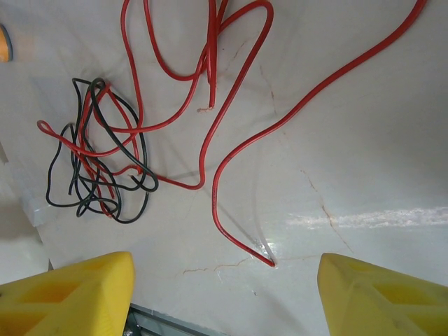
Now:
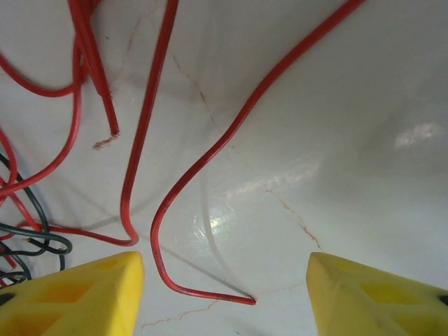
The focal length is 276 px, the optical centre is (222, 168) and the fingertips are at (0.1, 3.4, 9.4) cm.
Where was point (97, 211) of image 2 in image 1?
[181, 166]
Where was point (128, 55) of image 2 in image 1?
[232, 61]
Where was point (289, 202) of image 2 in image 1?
[315, 183]
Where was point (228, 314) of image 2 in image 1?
[252, 274]
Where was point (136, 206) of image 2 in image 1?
[208, 165]
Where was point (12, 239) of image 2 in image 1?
[120, 176]
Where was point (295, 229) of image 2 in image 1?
[315, 206]
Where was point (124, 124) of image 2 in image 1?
[217, 103]
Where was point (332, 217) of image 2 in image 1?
[344, 201]
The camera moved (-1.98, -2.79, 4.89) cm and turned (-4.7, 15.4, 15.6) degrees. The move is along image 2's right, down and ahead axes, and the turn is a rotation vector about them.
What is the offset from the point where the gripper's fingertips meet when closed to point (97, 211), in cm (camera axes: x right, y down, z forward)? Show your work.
In image 1: (181, 166)
Lens distortion: small
Corrected for the turn = (181, 166) rotated by (4.7, -15.4, -15.6) degrees = (99, 165)
Shift in y = 165 − 211 = -46 px
Pixels from centre = 165 − 168 = -3 px
Depth = (focal length × move down − pixels from centre × move ahead) ÷ shift = (276 × (-2.79) − (-3) × 4.89) ÷ (-46) = (-770.04 − (-14.67)) ÷ (-46) = -755.37 ÷ (-46) = 16.4 cm
Right of the camera = (x − centre x) × depth ÷ focal length = (97 − 222) × 16.4 ÷ 276 = -7.4 cm
Down from the camera = (y − centre y) × depth ÷ focal length = (211 − 168) × 16.4 ÷ 276 = 2.6 cm
From the fingertips = (right, down, depth) − fingertips = (-7.4, 2.6, 16.4) − (0.1, 3.4, 9.4) = (-7.5, -0.8, 7.0) cm
Would closing now pinch that exact spot? no
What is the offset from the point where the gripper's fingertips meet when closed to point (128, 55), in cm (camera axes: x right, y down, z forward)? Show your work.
In image 1: (232, 61)
Lens distortion: small
Corrected for the turn = (232, 61) rotated by (4.7, -15.4, -15.6) degrees = (121, 41)
Shift in y = 41 − 55 = -14 px
Pixels from centre = 41 − 168 = -127 px
Depth = (focal length × move down − pixels from centre × move ahead) ÷ shift = (276 × (-2.79) − (-127) × 4.89) ÷ (-14) = (-770.04 − (-621.03)) ÷ (-14) = -149.01 ÷ (-14) = 10.6 cm
Right of the camera = (x − centre x) × depth ÷ focal length = (128 − 222) × 10.6 ÷ 276 = -3.6 cm
Down from the camera = (y − centre y) × depth ÷ focal length = (55 − 168) × 10.6 ÷ 276 = -4.3 cm
From the fingertips = (right, down, depth) − fingertips = (-3.6, -4.3, 10.6) − (0.1, 3.4, 9.4) = (-3.7, -7.7, 1.2) cm
Would closing now pinch that exact spot? no
